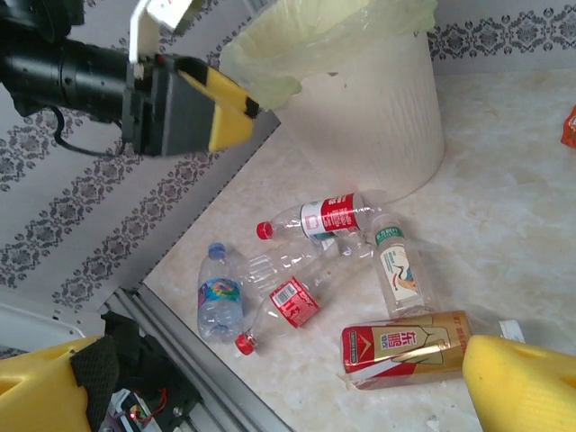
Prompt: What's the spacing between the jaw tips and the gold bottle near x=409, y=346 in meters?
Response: 0.314m

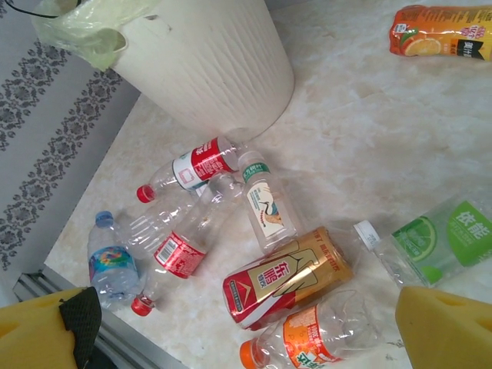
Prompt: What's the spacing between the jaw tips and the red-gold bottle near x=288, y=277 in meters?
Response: 0.237m

